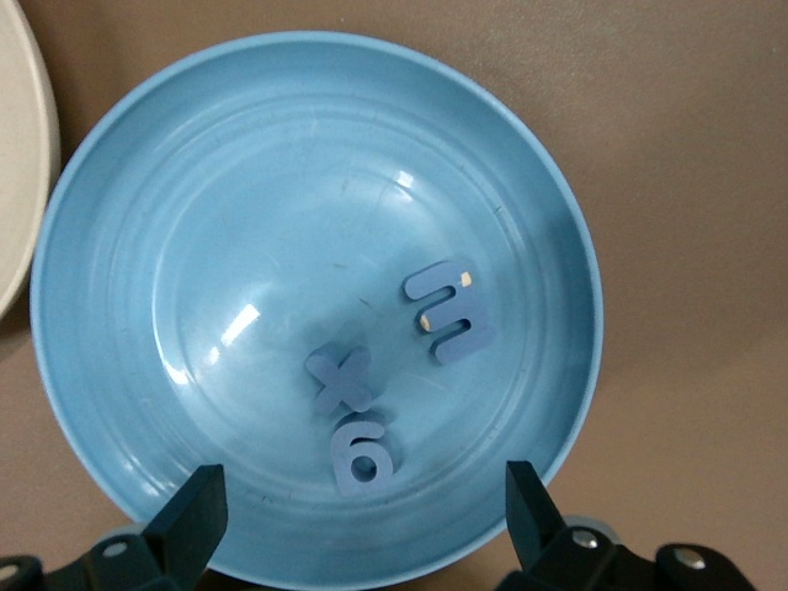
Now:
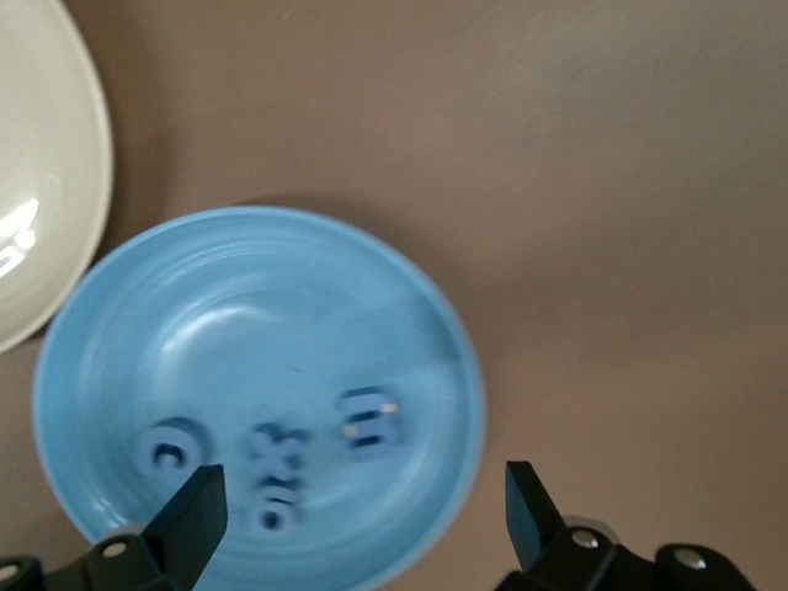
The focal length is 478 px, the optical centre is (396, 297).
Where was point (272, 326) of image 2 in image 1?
[296, 218]
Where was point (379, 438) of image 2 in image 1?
[467, 325]
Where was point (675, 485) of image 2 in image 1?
out of view
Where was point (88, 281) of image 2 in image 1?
[57, 200]
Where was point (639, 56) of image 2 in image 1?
out of view
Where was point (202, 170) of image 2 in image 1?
[163, 52]
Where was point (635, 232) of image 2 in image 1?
out of view
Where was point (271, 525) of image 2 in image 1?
[364, 474]
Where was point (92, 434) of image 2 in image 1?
[126, 404]
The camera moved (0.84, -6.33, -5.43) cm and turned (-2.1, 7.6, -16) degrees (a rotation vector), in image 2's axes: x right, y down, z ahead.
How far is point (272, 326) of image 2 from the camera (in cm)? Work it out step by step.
Match in image 1: (296, 218)
Lens distortion: small
Without the rotation = (296, 218) rotated by (2.1, -7.6, 16) degrees = (257, 162)
Parallax in y = 162 − 326 = -164 px
Pixels from centre = 162 − 297 = -135 px
Depth = (focal length × move down − pixels from centre × move ahead) ÷ parallax = (478 × (-6.33) − (-135) × (-5.43)) ÷ (-164) = (-3025.74 − 733.05) ÷ (-164) = -3758.79 ÷ (-164) = 22.9 cm
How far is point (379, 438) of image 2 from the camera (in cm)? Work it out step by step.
Match in image 1: (467, 325)
Lens distortion: small
Without the rotation = (467, 325) rotated by (2.1, -7.6, 16) degrees = (396, 317)
Parallax in y = 317 − 438 = -121 px
Pixels from centre = 317 − 297 = 20 px
Depth = (focal length × move down − pixels from centre × move ahead) ÷ parallax = (478 × (-6.33) − 20 × (-5.43)) ÷ (-121) = (-3025.74 − (-108.6)) ÷ (-121) = -2917.14 ÷ (-121) = 24.1 cm
